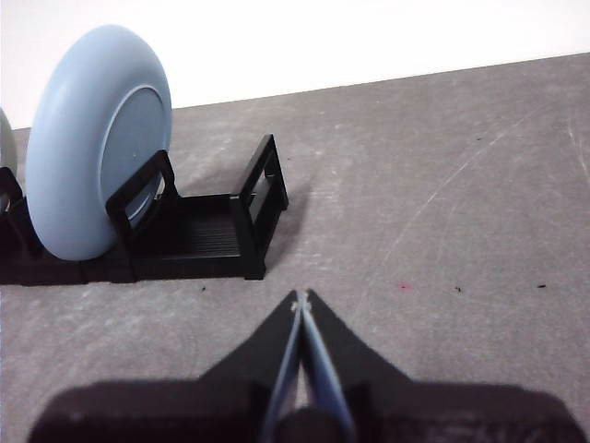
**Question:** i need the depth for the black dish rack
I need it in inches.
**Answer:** 15.6 inches

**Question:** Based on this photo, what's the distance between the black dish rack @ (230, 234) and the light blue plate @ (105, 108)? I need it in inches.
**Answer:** 6.1 inches

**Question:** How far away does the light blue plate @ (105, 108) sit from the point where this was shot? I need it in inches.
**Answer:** 11.6 inches

